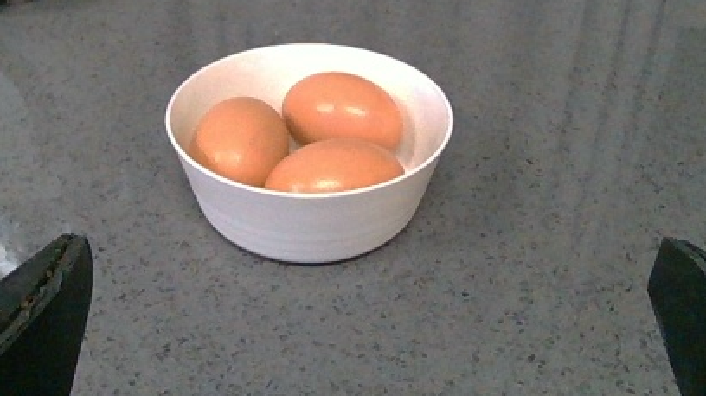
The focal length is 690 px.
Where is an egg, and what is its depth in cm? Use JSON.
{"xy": [331, 165], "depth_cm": 25.6}
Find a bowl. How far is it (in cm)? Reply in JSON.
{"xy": [277, 225], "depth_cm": 24.9}
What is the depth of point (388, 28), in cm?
46.9
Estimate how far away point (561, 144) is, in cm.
34.5
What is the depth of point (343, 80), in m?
0.314
